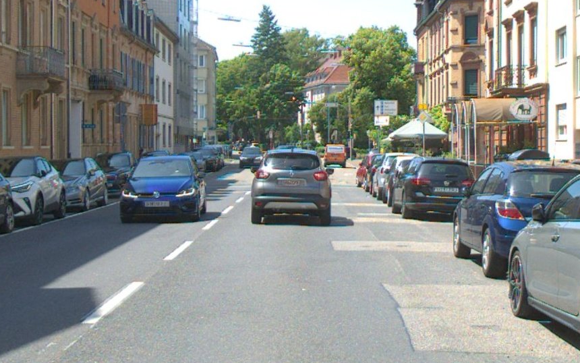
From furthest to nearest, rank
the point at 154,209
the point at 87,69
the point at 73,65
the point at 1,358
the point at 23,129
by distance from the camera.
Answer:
the point at 87,69 → the point at 73,65 → the point at 23,129 → the point at 154,209 → the point at 1,358

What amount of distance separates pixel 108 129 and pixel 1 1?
2141cm

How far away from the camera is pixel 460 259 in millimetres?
16605

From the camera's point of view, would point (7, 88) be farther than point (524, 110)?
No

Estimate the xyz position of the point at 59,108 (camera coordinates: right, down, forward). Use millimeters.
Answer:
(-9638, -2885, 45825)

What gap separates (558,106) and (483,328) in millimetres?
32755

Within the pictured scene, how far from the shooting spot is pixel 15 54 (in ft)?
126

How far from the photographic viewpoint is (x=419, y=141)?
72.6 metres

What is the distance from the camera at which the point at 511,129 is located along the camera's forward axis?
168ft

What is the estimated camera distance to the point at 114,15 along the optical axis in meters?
59.2

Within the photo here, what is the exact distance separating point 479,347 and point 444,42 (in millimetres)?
66157

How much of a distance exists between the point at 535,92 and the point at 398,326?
36.0 metres

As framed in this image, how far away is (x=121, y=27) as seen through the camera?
60.8 metres

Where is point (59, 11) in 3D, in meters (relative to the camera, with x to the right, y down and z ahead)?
(-9.44, -6.60, 44.72)

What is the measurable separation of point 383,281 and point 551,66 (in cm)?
3037

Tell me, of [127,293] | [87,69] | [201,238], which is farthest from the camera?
[87,69]

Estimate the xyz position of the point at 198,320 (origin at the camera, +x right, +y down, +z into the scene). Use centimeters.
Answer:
(-85, 123, 1019)

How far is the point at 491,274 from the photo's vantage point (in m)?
13.9

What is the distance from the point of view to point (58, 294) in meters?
12.2

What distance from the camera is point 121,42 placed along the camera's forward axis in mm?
61343

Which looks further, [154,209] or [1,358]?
[154,209]

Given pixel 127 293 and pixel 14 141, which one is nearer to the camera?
pixel 127 293

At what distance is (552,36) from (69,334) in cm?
3524
